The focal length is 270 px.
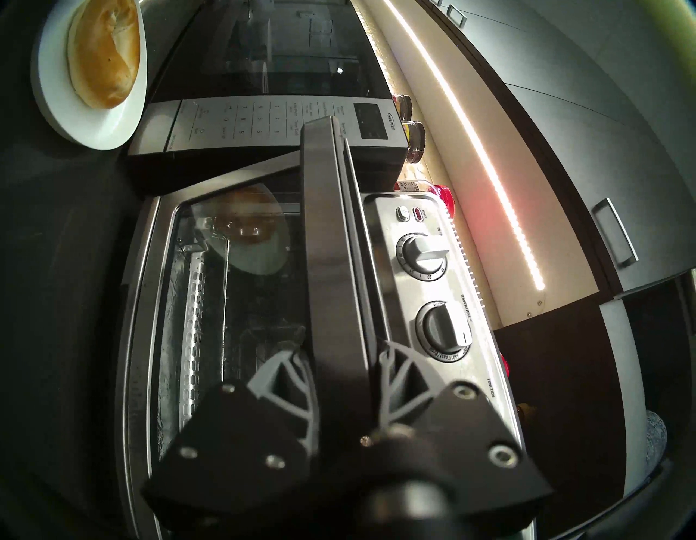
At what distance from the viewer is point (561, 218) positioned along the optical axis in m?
0.41

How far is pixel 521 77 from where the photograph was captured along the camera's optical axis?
1.672 feet

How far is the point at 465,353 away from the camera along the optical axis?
205 millimetres

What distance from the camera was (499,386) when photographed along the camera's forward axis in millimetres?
200

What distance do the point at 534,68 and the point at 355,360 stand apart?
2.831 ft

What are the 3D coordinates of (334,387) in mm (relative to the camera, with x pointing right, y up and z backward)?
(-3, -43, -90)

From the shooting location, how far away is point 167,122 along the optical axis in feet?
0.81

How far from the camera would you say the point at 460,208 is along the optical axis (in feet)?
2.51

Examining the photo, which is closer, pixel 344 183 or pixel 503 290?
pixel 344 183

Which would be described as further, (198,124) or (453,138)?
(453,138)

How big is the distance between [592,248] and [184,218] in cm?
53.9

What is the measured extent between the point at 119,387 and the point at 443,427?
0.21 metres

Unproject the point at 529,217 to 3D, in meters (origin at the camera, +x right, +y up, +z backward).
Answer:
(0.377, 0.095, -0.500)

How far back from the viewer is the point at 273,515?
0.130ft

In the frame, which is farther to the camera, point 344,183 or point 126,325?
point 126,325

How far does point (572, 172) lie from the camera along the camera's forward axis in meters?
0.38

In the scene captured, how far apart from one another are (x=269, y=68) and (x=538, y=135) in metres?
0.46

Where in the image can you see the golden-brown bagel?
(104, 57)
